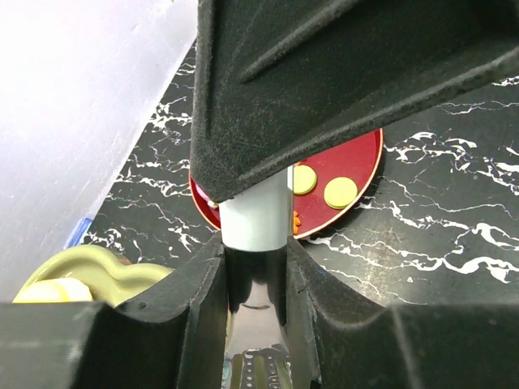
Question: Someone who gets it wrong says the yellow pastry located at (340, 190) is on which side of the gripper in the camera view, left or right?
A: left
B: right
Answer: A

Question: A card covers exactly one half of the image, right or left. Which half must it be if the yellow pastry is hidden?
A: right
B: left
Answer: A

